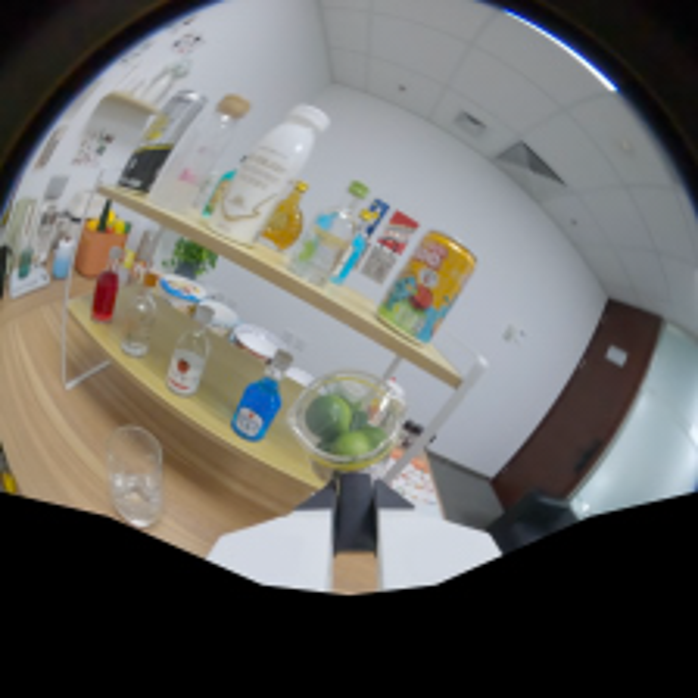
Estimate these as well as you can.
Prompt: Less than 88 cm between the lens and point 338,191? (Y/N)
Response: N

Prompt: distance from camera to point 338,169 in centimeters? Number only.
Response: 173

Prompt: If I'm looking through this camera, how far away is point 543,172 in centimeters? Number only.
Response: 124

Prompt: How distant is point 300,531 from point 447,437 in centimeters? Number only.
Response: 259

